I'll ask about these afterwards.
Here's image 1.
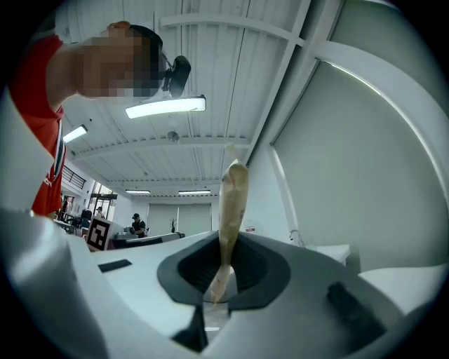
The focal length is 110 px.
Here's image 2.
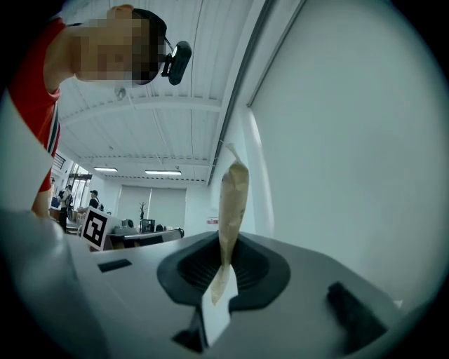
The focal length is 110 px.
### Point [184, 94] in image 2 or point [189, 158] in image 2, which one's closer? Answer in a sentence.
It's point [184, 94] in image 2.

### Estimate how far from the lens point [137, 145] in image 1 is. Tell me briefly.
Depth: 6.0 feet.

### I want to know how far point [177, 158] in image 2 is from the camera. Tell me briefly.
Depth: 9.8 feet.

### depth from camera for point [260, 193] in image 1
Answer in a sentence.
Point [260, 193] in image 1 sits about 7.1 feet away.

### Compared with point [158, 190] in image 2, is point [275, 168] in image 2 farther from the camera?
no

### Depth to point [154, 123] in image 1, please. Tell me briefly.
5.3 feet or so.

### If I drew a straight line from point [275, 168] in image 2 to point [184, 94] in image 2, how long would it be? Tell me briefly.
Close to 5.6 feet.

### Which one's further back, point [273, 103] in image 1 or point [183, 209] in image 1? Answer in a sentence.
The more distant is point [183, 209] in image 1.

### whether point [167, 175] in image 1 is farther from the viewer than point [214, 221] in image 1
no

